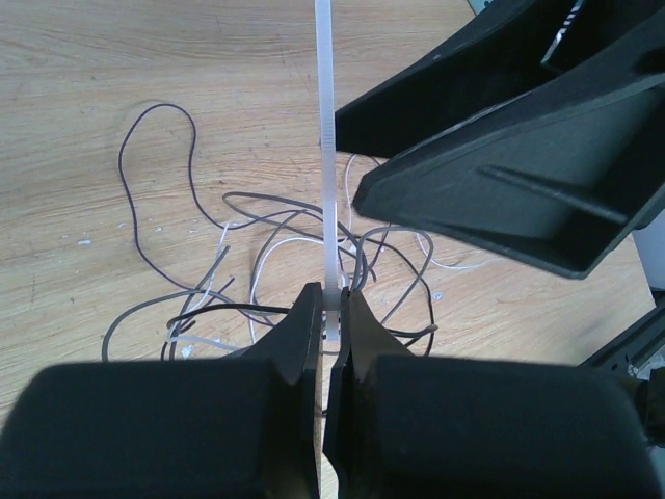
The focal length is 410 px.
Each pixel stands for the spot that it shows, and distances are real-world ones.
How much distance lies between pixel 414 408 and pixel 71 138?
14.01 inches

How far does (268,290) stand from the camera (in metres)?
0.361

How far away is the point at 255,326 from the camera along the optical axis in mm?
351

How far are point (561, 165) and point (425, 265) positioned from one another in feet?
1.102

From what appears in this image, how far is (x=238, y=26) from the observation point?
38.8 cm

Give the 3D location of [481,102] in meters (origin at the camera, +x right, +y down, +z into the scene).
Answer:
(0.059, -0.058, 0.159)

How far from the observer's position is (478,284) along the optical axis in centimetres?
48.6

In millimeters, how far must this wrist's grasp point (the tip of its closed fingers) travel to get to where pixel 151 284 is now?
216

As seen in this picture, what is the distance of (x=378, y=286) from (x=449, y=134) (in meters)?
0.311

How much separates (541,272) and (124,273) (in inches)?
19.77

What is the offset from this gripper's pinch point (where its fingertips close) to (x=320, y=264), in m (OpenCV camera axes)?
(-0.005, -0.005, 0.241)

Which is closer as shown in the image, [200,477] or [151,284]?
[200,477]

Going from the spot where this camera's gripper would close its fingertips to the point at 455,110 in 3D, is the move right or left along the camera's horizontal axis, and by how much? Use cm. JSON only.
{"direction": "right", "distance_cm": 5.4}

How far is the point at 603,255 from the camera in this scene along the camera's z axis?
0.133 metres

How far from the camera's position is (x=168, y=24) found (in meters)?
0.356

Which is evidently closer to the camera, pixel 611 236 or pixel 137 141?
pixel 611 236

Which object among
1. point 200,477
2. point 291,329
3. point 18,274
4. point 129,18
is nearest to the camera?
point 200,477

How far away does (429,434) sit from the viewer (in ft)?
0.100

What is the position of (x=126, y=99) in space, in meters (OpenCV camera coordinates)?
(-0.169, -0.124, 0.329)

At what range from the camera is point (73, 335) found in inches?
11.30

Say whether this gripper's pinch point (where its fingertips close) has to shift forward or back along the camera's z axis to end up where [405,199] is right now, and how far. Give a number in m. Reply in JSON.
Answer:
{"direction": "back", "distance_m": 0.028}

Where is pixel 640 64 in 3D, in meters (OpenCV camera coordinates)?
(0.078, -0.047, 0.102)

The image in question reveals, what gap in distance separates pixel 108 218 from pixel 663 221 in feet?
2.728

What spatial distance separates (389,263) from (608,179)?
30.8 centimetres

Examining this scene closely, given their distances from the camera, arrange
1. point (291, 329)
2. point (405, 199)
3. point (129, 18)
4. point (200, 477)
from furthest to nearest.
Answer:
point (129, 18) > point (405, 199) > point (291, 329) > point (200, 477)

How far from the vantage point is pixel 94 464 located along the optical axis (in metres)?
0.029

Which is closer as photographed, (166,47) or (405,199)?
(405,199)
